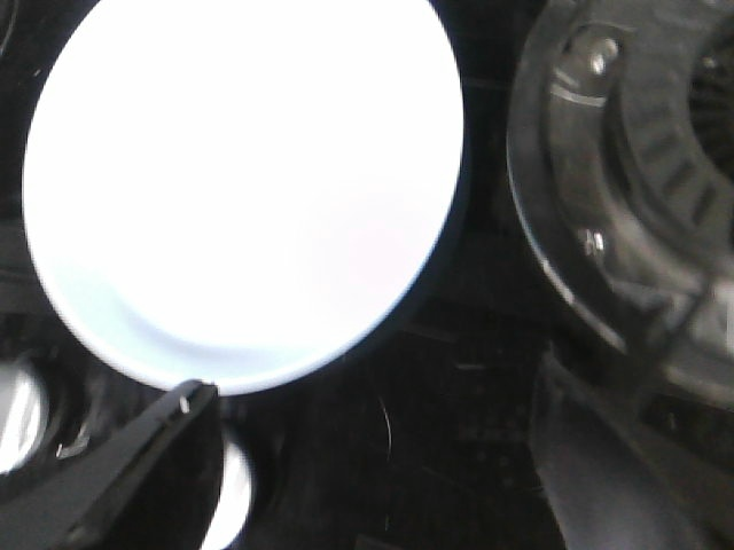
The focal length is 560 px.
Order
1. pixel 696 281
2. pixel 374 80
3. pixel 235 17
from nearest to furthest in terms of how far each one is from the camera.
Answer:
pixel 696 281, pixel 374 80, pixel 235 17

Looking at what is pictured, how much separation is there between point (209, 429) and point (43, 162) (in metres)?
0.191

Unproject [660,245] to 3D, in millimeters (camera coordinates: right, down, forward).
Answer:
(93, -5, 179)

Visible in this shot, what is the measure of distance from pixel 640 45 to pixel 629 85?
14 millimetres

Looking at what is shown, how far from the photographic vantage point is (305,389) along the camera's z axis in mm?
217

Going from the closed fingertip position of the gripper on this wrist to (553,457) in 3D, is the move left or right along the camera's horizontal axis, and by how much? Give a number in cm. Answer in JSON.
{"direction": "right", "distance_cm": 3.2}

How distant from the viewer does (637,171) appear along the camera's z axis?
0.570 ft

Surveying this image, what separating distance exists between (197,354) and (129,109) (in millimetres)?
116

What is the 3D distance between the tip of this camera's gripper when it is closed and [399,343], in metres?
0.096

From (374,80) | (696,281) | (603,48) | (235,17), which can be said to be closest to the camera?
(696,281)

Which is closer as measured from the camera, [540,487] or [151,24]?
[540,487]

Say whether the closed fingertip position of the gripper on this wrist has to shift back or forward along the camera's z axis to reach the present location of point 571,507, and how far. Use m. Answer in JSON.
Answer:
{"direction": "back", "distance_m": 0.019}

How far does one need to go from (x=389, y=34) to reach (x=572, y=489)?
17.7 cm

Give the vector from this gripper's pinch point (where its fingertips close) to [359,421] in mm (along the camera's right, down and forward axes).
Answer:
(-4, 27, 94)

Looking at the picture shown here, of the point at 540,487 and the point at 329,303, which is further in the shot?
the point at 329,303

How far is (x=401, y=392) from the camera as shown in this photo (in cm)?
20.9

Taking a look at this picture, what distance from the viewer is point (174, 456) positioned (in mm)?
93

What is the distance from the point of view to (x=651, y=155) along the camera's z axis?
0.562ft

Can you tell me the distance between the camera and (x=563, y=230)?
0.637 feet

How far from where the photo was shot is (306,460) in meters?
0.213

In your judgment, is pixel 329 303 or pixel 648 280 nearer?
pixel 648 280

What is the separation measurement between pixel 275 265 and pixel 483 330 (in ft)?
0.276

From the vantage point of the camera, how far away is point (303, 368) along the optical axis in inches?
7.62

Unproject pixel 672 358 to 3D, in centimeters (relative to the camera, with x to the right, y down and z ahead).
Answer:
(9.8, 3.1, 18.0)

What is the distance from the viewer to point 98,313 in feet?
0.752

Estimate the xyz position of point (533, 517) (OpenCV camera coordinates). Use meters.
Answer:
(0.057, 0.086, 0.191)

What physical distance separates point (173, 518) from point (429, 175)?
15.1cm
